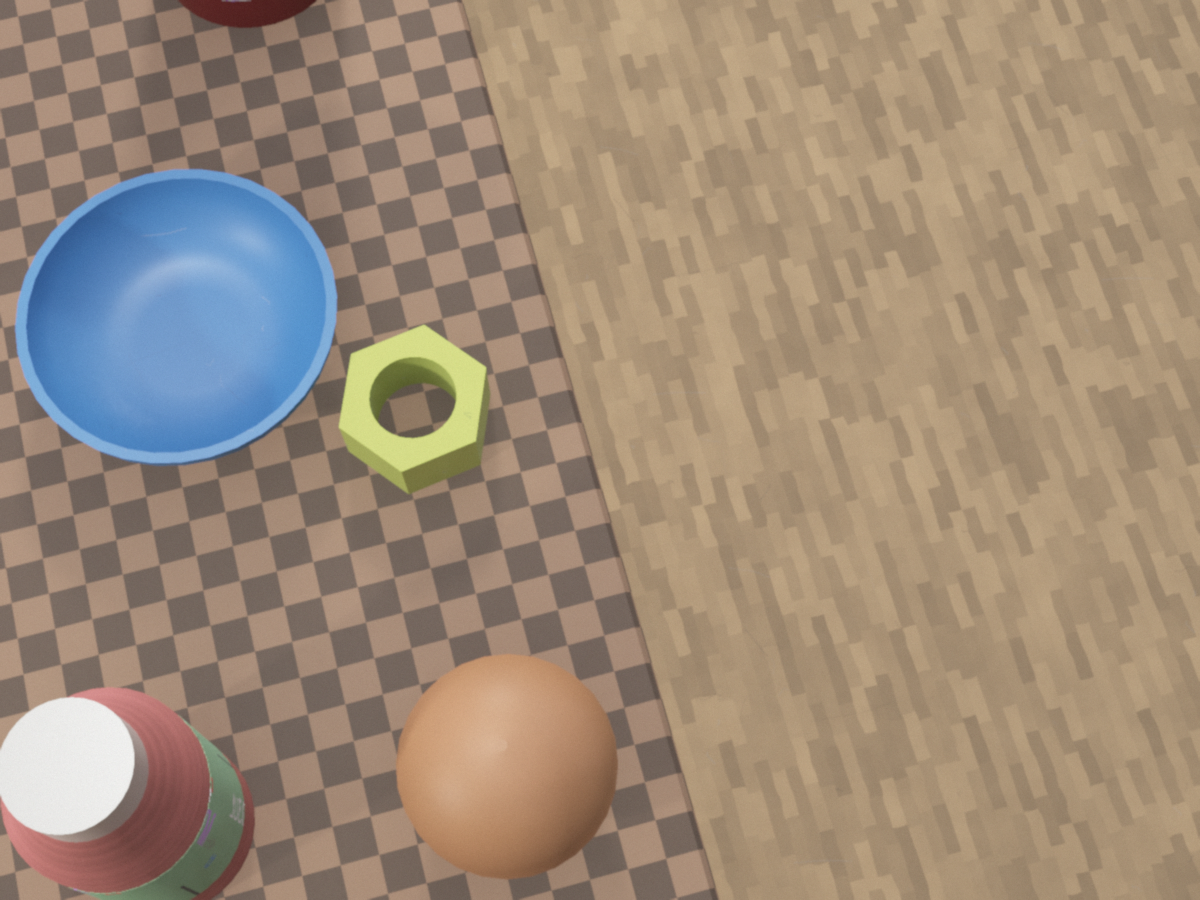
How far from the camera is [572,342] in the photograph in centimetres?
125.2

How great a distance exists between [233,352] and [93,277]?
0.047 m

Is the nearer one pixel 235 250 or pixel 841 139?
pixel 235 250

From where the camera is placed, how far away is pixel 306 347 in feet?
1.700

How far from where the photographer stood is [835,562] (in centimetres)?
119.8

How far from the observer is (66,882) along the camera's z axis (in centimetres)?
41.2

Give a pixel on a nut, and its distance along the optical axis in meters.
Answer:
(397, 372), 0.514 meters

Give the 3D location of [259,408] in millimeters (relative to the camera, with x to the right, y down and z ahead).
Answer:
(-98, -12, 515)

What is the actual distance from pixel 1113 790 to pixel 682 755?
0.906 feet

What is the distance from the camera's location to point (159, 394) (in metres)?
0.520

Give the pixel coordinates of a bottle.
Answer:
(123,799)

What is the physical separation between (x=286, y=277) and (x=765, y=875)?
0.709 metres

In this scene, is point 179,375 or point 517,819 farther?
point 179,375

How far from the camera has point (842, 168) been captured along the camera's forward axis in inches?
51.04

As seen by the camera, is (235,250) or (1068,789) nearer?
(235,250)

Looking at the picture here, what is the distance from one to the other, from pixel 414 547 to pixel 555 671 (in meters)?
0.074

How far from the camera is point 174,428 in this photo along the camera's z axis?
1.690 feet

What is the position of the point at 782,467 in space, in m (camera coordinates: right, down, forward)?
(0.124, 0.012, 1.220)

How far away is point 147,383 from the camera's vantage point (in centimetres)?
52.2
